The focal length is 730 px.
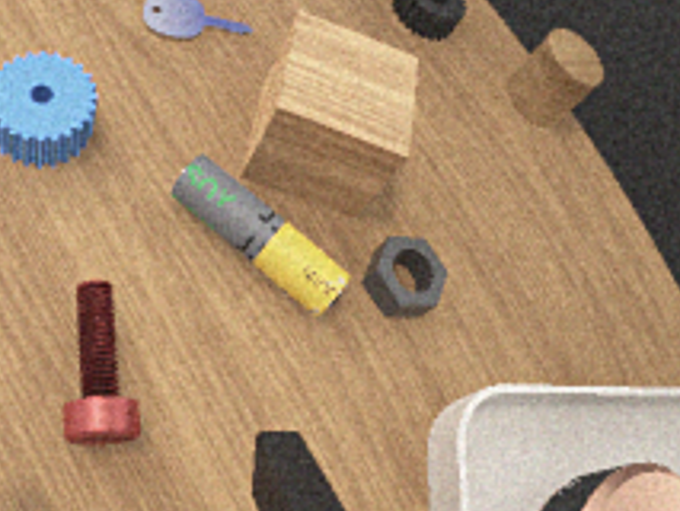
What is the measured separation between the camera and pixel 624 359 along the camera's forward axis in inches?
12.11

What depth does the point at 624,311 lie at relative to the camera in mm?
318

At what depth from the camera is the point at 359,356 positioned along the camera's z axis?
0.255 meters

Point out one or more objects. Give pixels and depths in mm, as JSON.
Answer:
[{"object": "nut", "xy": [416, 266], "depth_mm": 272}, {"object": "battery", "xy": [260, 234], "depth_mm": 238}, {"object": "gear", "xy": [39, 126], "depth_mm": 222}, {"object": "bolt", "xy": [97, 375], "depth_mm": 201}, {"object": "key", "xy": [183, 17], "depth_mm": 282}, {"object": "cube", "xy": [333, 116], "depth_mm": 233}]

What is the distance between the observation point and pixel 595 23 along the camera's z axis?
694 millimetres

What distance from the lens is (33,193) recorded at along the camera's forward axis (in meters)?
0.231

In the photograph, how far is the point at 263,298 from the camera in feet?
0.815

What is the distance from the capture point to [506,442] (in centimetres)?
26.3

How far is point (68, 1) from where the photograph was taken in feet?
0.882
